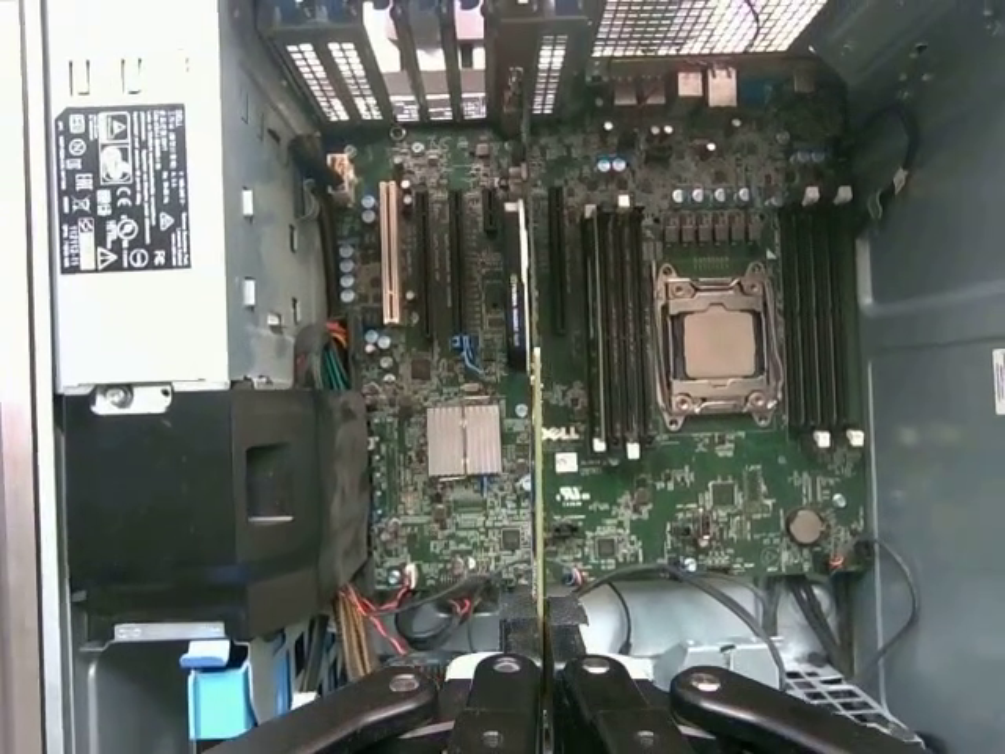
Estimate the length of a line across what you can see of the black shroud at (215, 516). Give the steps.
Real span ≈ 9.1 cm
Edges: (215, 391), (215, 621)
Span in the image = 621 - 391 = 230 px
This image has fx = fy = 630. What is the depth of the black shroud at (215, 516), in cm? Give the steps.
Distance = focal length × real span / span in the image = 630 × 9.1 / 230 = 24.9 cm
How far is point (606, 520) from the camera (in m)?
0.384
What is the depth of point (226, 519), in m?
0.235
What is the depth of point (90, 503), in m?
0.235
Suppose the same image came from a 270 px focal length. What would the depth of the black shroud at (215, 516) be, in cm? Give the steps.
Distance = focal length × real span / span in the image = 270 × 9.1 / 230 = 10.7 cm
